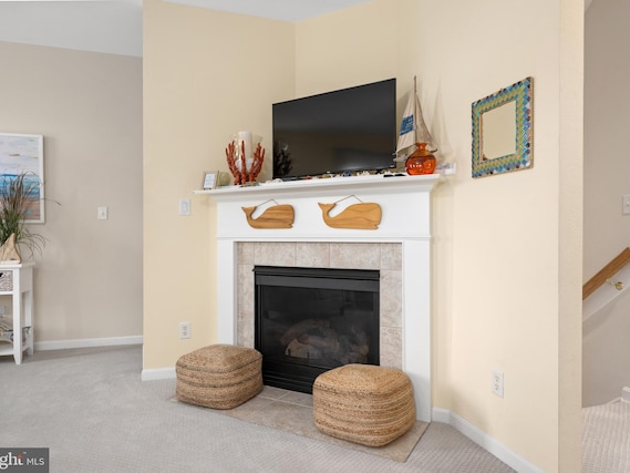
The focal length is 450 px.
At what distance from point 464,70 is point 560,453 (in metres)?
1.76

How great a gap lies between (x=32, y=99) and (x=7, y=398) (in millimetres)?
2486

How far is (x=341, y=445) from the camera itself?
213 cm

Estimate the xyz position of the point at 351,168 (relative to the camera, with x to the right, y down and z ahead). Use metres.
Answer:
(0.22, -0.41, 2.71)

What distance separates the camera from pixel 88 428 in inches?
93.1

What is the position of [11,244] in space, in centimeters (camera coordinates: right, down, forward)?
(-238, 6, 362)

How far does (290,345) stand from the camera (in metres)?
2.96

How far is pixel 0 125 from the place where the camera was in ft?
12.7

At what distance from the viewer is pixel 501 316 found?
2030 millimetres

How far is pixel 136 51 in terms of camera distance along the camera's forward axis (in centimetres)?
401

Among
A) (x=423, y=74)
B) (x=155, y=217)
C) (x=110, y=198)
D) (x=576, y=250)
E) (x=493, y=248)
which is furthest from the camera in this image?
(x=110, y=198)

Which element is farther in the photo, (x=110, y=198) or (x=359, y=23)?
(x=110, y=198)

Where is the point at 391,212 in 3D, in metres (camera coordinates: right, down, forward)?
(0.42, -0.14, 2.50)

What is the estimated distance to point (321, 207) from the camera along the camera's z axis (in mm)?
2701

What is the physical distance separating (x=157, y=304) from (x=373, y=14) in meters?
2.41

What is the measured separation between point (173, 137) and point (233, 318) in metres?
1.29

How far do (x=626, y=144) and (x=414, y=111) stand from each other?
1348mm

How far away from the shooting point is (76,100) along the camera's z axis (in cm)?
402

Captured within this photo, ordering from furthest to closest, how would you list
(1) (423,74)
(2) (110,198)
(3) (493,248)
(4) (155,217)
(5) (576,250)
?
(2) (110,198) → (4) (155,217) → (1) (423,74) → (3) (493,248) → (5) (576,250)

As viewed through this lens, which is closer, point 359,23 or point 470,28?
point 470,28

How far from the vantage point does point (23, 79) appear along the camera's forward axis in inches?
154

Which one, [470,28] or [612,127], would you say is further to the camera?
[612,127]

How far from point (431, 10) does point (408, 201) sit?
108 centimetres
